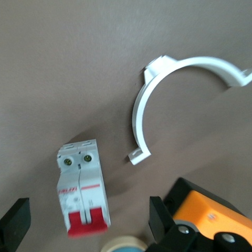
<question>Distance and direction, both horizontal and vertical, from the gripper's aim to the circuit breaker at column 82, row 187? Use centimetres.</question>
<answer>Left: 0.6 cm and up: 1.2 cm</answer>
